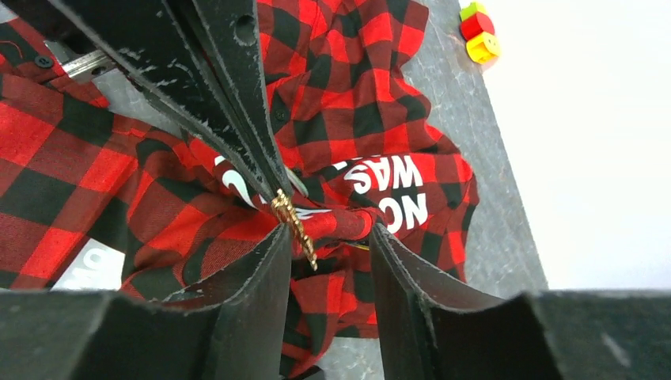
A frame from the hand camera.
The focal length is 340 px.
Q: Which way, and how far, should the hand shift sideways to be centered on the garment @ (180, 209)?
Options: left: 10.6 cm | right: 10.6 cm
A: left: 10.6 cm
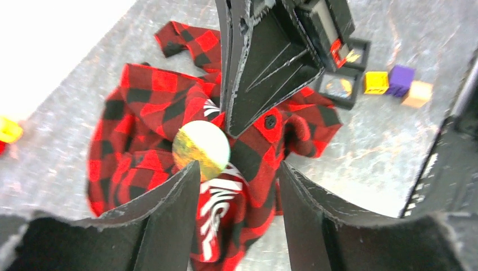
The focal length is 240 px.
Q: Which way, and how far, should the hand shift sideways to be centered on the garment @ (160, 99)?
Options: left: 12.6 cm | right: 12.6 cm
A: left: 12.6 cm
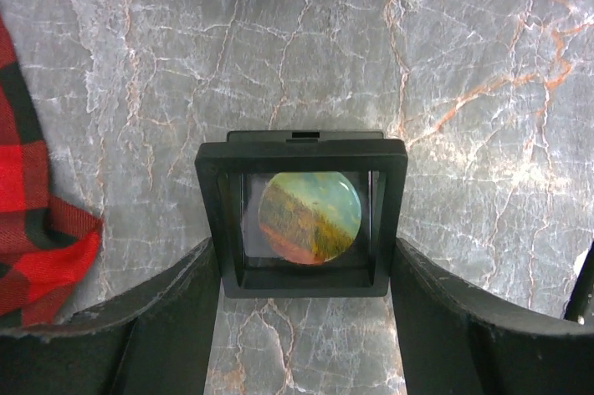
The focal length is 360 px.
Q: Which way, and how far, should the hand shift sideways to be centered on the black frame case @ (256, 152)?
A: Left: 1.6 cm.
